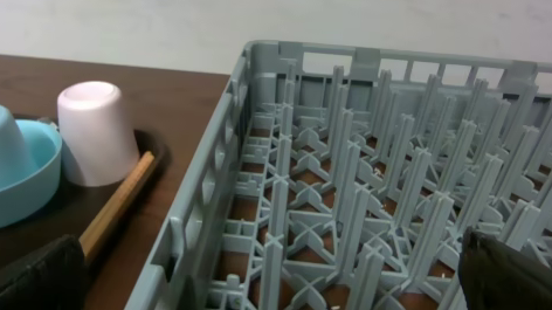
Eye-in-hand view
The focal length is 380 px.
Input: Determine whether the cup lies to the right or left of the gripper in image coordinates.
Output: left
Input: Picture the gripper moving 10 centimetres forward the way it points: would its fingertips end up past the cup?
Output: nope
